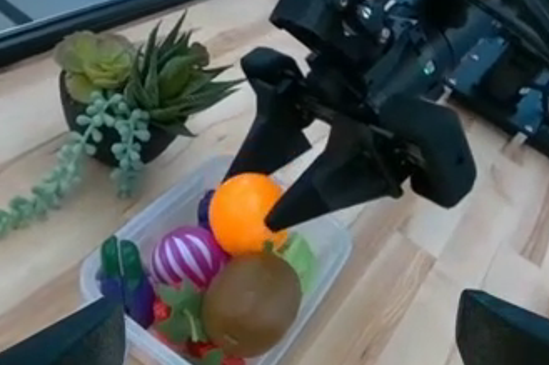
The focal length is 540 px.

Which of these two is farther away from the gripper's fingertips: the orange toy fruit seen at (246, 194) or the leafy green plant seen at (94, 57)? the leafy green plant
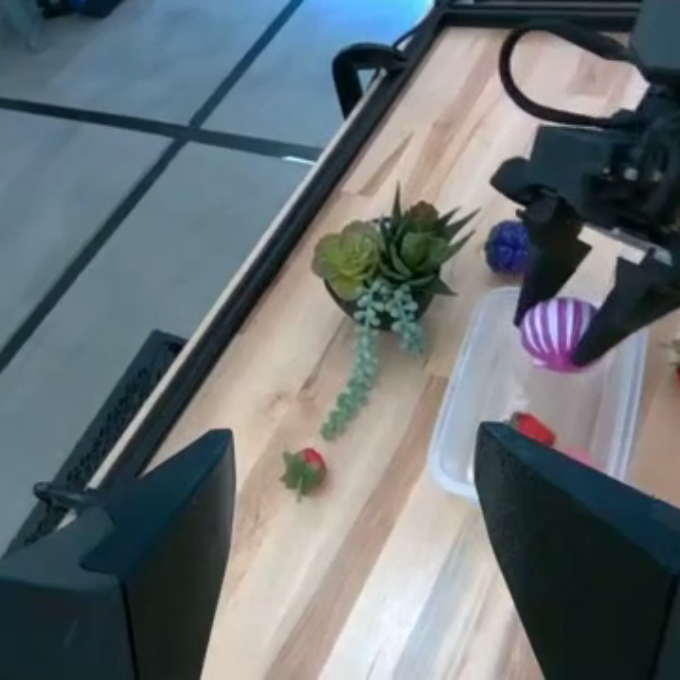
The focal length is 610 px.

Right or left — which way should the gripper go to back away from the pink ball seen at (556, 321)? left
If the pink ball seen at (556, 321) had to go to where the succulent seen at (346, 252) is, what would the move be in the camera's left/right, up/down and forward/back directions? left 0.124 meters, then up 0.064 meters, then forward 0.124 meters
